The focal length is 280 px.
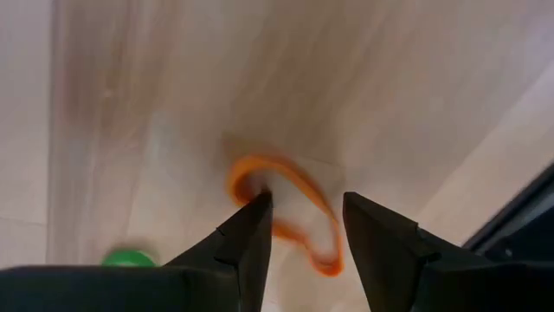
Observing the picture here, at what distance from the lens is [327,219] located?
0.121m

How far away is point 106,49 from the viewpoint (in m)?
0.070

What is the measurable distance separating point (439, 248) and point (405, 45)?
0.057m

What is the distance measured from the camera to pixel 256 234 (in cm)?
7.3

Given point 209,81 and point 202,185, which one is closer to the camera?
point 209,81

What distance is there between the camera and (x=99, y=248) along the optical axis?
108 mm

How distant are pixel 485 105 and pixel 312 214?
0.076 meters

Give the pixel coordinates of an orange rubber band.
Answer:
(290, 220)

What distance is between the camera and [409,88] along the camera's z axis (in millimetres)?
91

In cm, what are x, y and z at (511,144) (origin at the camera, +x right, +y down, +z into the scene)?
(9.5, -0.6, 11.4)

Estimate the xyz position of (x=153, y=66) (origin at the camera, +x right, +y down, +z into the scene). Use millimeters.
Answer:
(-33, -24, 74)

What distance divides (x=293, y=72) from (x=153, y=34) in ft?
0.125

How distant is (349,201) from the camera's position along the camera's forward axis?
95mm

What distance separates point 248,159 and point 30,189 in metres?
0.070

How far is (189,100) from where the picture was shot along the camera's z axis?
81 millimetres

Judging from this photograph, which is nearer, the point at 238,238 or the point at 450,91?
the point at 238,238

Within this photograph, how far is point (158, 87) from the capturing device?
3.05 inches
